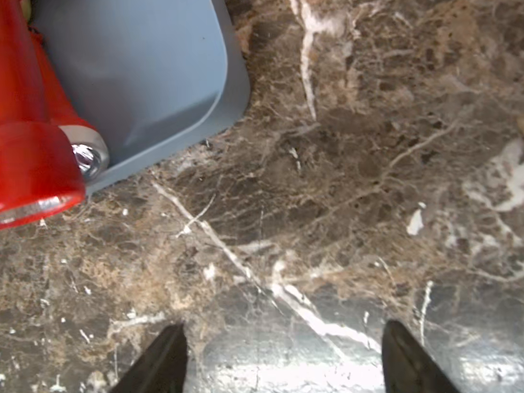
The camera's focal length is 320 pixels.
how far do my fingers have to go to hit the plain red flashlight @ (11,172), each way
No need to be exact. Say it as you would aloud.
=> ninety-eight millimetres left, thirty-one millimetres up, thirty-eight millimetres forward
